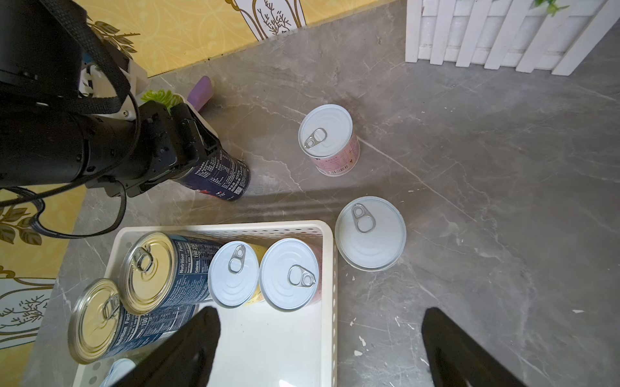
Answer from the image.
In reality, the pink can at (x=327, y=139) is 2.8 inches wide.
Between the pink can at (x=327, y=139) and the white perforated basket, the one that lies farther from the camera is the pink can.
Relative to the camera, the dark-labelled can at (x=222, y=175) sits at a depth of 12.4 inches.
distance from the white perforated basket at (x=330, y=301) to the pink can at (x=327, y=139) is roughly 7.2 inches
